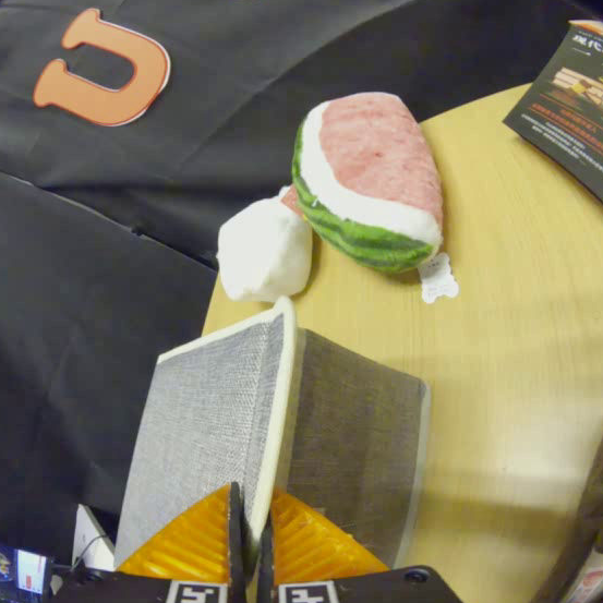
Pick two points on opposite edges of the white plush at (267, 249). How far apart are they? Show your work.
True size ~ 12.2 cm
Endpoints: (218, 249), (311, 249)
Size in the image = 311 - 218 = 93 px
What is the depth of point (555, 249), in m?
0.217
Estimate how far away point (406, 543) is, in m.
0.215
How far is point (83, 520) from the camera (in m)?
0.873
